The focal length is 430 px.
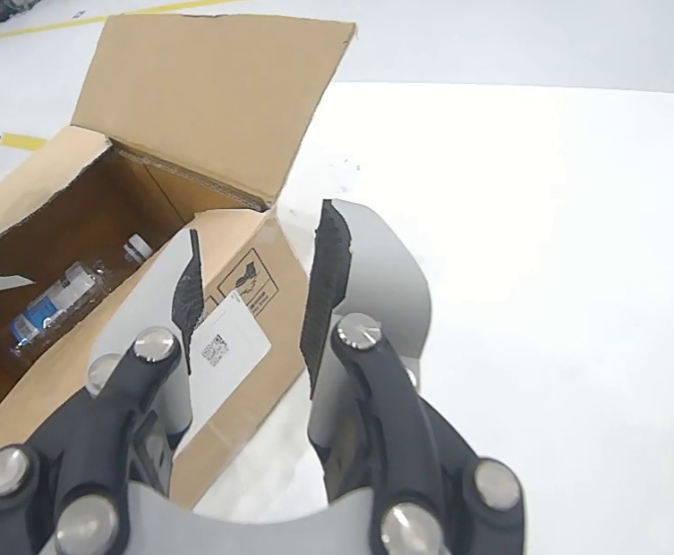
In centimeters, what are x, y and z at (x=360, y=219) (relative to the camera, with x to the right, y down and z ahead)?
(0.5, -1.4, 10.3)

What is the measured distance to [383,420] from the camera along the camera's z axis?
0.07m

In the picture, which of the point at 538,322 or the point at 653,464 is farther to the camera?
the point at 538,322

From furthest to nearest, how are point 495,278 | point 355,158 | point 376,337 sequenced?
1. point 355,158
2. point 495,278
3. point 376,337

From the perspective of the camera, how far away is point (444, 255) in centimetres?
39.9

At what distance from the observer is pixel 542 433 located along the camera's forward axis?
30.8cm

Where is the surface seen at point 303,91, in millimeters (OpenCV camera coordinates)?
(-20, -112, 249)

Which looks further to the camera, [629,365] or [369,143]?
[369,143]

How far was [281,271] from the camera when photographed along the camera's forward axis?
0.28 m

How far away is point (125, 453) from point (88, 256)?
0.43 m

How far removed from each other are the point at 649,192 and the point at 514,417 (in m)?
0.23

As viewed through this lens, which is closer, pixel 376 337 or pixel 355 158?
pixel 376 337

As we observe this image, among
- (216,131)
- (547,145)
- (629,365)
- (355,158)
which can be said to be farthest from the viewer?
(355,158)

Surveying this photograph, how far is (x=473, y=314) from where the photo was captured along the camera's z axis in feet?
1.19

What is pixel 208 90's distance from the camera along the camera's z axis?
291 millimetres

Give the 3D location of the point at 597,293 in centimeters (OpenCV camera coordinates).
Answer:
(19.3, 1.1, 34.9)

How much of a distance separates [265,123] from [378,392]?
0.739ft

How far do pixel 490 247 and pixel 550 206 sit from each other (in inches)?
2.60

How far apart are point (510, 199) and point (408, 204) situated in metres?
0.09

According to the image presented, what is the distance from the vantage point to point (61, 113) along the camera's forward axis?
7.009 ft

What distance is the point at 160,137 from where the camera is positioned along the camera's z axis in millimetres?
312

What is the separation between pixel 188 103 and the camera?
30.0 centimetres

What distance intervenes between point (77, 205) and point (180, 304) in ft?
1.28
